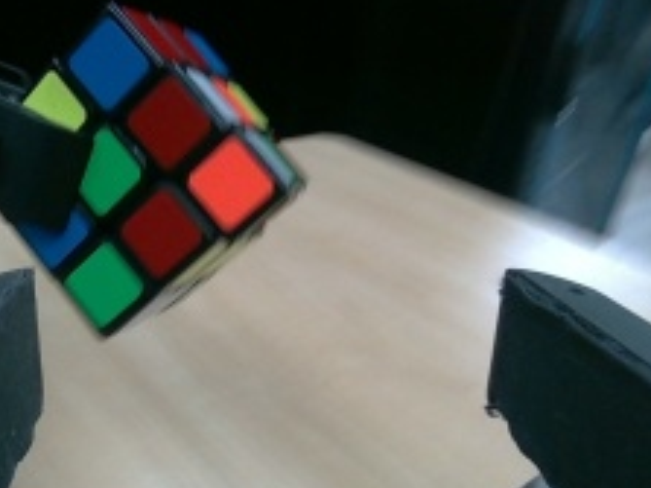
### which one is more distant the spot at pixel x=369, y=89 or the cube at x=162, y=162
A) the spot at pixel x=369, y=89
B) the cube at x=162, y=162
A

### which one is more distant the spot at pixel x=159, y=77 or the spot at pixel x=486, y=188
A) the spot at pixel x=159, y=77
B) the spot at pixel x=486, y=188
B

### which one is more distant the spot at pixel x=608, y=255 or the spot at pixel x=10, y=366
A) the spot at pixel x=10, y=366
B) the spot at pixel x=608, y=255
B

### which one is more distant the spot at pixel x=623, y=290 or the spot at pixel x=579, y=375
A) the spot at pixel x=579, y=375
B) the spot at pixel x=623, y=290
B

